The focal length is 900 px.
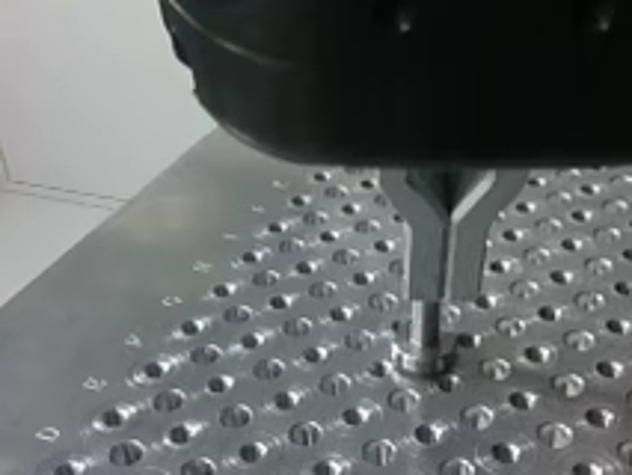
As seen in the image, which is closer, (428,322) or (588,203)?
(428,322)

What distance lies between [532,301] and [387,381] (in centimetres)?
6.0

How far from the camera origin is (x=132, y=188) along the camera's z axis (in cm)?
163.1

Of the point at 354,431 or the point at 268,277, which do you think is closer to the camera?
the point at 354,431

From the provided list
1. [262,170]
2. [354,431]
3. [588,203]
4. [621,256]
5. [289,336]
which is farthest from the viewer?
[262,170]

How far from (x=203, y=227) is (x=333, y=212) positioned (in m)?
0.05

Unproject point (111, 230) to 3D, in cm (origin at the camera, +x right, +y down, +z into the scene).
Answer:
(-7.3, -0.3, 32.9)

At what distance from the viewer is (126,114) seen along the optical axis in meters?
1.54

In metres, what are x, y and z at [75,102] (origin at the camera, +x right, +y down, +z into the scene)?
(-0.409, -0.231, 1.574)

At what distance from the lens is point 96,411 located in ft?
0.82

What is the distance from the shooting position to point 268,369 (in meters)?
0.27

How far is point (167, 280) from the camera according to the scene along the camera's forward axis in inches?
11.84

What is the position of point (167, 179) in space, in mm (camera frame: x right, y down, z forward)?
(-58, -23, 360)

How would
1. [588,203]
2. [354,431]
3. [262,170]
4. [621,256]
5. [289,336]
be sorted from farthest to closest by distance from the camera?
[262,170] > [588,203] > [621,256] > [289,336] > [354,431]

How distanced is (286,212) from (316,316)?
2.52 inches

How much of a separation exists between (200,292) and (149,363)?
0.116 feet

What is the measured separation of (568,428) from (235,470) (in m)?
0.09

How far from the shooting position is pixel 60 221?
1641 mm

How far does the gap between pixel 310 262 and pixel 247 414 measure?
72 millimetres

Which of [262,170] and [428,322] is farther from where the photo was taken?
[262,170]

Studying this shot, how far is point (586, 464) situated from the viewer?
22.9cm

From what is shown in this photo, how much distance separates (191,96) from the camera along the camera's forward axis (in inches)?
57.98

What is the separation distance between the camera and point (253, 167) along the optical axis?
1.198 ft
